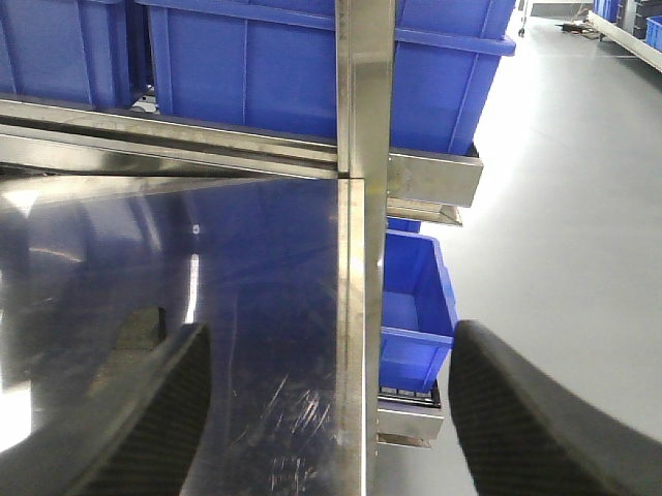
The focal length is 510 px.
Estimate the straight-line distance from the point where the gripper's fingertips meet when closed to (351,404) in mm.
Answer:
265

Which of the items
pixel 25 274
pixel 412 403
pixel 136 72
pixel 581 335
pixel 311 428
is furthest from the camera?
pixel 581 335

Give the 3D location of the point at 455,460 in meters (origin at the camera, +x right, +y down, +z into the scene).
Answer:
(0.284, 0.521, 1.174)

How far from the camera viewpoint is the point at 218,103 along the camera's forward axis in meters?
0.714

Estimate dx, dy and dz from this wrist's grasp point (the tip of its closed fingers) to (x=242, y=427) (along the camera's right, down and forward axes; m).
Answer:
(-0.061, 0.105, 0.234)

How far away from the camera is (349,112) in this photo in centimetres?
60.7

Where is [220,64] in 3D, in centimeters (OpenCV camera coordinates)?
(-14.5, -22.2, 68.1)

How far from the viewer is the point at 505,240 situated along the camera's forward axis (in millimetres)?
1954

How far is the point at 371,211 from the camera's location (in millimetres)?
676

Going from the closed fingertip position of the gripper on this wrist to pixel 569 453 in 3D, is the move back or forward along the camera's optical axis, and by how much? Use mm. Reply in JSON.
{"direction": "back", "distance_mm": 52}

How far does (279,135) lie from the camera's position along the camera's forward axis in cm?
69.3

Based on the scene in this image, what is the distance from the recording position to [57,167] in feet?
2.240

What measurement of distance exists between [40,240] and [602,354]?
4.875ft

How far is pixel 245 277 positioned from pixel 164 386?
15.90 inches

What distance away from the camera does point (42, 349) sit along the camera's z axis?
0.415 m

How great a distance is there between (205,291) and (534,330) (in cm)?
134.5

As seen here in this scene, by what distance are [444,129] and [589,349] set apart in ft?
3.640

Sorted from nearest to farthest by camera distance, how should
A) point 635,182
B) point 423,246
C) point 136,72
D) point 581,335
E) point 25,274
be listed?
1. point 25,274
2. point 136,72
3. point 423,246
4. point 581,335
5. point 635,182

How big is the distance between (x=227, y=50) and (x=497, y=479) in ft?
2.169

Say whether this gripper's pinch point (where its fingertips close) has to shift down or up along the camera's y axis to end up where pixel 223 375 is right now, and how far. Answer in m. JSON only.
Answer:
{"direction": "down", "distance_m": 0.080}

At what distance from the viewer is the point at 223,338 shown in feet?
1.394

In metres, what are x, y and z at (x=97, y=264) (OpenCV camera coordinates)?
(-0.230, 0.032, 0.509)

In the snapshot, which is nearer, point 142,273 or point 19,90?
point 142,273

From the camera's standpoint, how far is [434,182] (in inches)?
27.78

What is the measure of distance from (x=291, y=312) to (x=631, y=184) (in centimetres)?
231.6

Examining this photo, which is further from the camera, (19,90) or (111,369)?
(19,90)

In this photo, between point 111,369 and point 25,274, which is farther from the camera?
point 25,274
